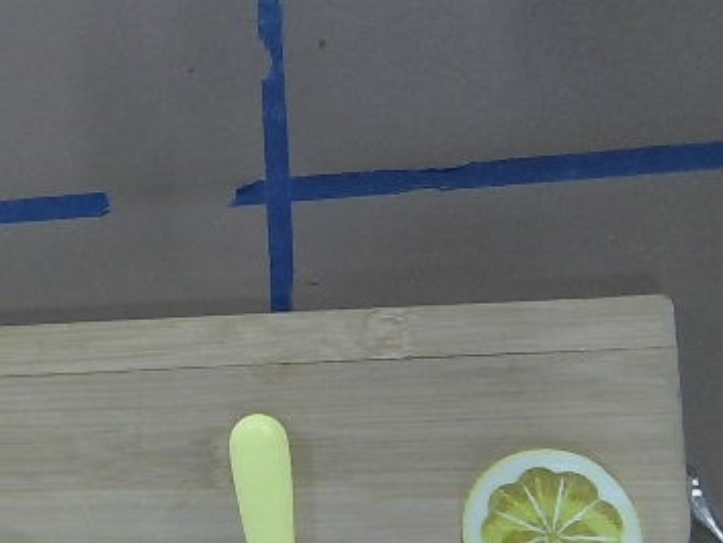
I'd like the distance from the camera to the surface at (41, 166).
about 388 mm
How far does the surface at (154, 193) lie from the point of view of this shot?
about 381 mm
How far apart are the surface at (41, 166) and the surface at (648, 11) in real space, point to point?
about 246 mm
Report the depth value at the surface at (384, 236).
about 369 mm
How far off is the surface at (154, 193) from the surface at (54, 291)?
about 59 mm
So how far is the surface at (564, 97) from the surface at (168, 144)?
about 155 mm
